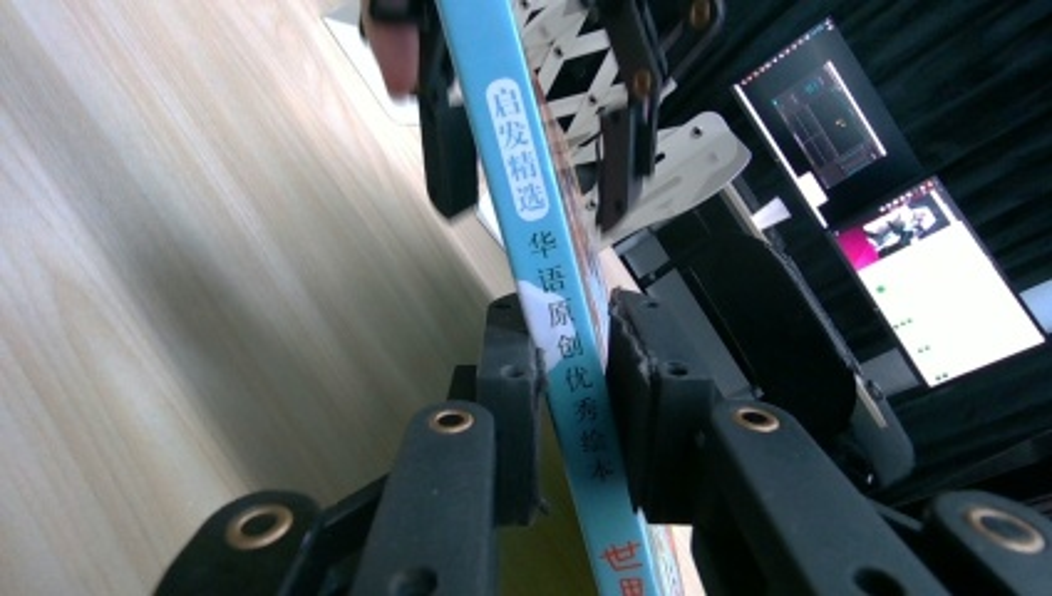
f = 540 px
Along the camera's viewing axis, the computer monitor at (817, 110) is 1876 mm out.
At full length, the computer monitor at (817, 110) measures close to 616 mm.
